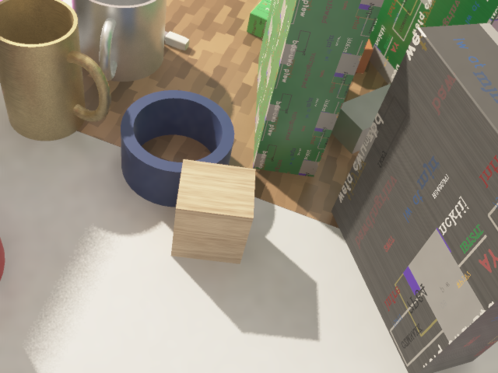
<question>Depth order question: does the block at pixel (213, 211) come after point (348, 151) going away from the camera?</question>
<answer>no</answer>
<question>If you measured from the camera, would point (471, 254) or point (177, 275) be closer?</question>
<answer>point (471, 254)</answer>
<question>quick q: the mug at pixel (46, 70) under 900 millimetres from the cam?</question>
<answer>yes</answer>
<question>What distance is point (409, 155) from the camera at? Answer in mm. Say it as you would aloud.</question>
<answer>three hundred eighty-six millimetres</answer>
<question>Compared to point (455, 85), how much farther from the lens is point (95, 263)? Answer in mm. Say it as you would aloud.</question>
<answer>one hundred eleven millimetres</answer>
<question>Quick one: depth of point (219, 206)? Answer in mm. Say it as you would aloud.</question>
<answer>four hundred fifteen millimetres</answer>
